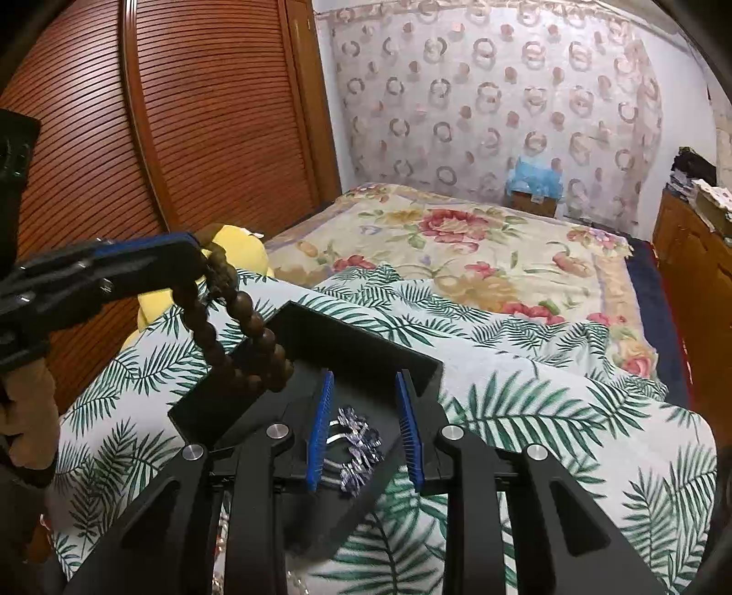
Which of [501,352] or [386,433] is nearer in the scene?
[386,433]

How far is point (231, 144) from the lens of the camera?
2.623ft

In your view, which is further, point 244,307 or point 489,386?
point 489,386

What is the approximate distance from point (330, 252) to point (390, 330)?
706mm

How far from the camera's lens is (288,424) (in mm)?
81

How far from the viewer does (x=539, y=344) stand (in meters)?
0.502

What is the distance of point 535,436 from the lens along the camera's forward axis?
15.5 centimetres

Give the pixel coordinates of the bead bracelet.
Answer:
[238,325]

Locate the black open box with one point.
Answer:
[320,362]

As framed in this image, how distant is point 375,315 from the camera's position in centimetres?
26.9

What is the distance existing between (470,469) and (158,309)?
62.0 cm

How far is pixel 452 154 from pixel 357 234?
120.7 centimetres

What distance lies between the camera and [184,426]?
0.153 m

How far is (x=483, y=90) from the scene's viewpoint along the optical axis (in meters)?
1.264

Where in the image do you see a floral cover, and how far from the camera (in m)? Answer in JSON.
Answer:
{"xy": [481, 247], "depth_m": 0.877}

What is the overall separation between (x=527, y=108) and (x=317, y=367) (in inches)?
76.28

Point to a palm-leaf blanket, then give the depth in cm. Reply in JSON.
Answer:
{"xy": [526, 403], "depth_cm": 17.5}

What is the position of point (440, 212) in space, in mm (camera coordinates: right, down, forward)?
(317, -404, 1108)

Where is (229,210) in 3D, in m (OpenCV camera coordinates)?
(-0.488, -0.357, 0.894)

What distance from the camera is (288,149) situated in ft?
3.410
